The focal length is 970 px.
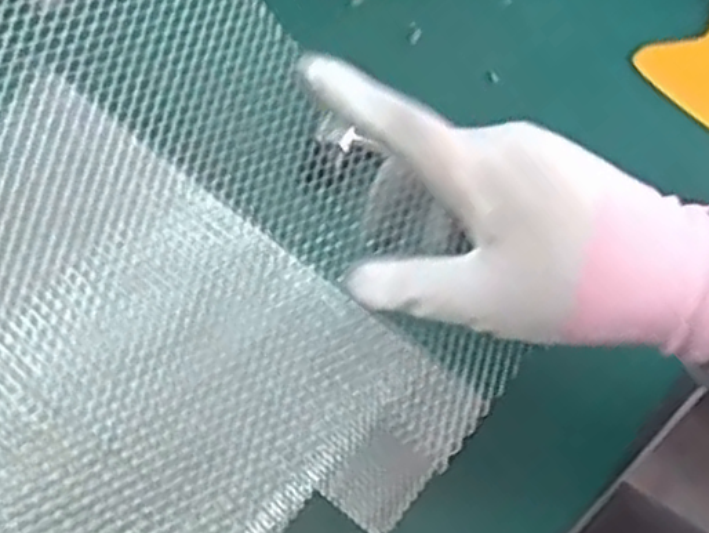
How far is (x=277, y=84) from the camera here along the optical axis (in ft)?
1.245

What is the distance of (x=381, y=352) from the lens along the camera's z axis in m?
0.400

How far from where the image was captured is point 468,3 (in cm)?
62.1

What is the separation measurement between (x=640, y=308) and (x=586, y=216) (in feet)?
0.132

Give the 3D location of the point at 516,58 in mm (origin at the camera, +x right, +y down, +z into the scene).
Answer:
(105, -135, 630)

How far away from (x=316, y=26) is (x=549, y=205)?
0.312 metres

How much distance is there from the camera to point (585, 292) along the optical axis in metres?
0.368

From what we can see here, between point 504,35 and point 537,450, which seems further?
point 504,35

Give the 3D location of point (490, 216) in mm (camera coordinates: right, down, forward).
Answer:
(51, -19, 366)

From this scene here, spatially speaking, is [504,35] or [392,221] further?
[504,35]

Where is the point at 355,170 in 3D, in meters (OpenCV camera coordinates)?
(0.000, -0.039, 0.397)

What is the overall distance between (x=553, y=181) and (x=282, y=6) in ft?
1.040

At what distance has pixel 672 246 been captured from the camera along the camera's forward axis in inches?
14.62

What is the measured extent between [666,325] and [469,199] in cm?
8.7

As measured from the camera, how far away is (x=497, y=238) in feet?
1.210

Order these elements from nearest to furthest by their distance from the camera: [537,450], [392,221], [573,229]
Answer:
[573,229], [392,221], [537,450]

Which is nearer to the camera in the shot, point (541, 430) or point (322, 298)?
point (322, 298)

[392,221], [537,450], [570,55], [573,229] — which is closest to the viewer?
[573,229]

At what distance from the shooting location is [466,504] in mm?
519

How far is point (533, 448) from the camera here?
1.753 feet

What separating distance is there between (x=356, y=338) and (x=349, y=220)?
1.90 inches

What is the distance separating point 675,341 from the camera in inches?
14.62

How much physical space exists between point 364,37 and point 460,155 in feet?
0.949
